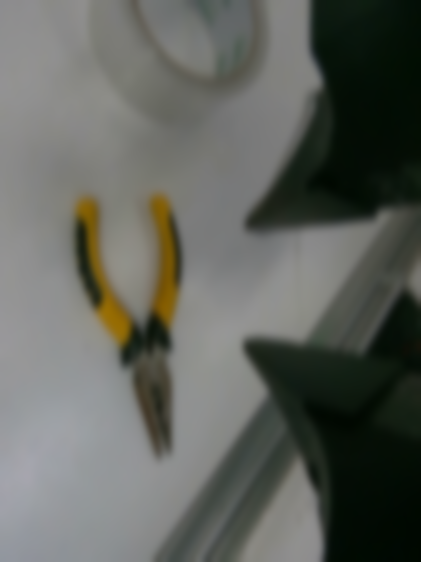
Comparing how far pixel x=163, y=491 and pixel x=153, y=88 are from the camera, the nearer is pixel x=153, y=88.
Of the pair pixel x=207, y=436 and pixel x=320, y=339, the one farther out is pixel x=320, y=339.
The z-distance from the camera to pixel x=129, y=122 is two hundred nine millimetres.
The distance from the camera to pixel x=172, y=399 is two hundred twenty-nine millimetres.
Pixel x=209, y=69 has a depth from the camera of two hundred thirty-seven millimetres.
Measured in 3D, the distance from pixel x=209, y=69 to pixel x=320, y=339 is two hundred thirty-five millimetres.
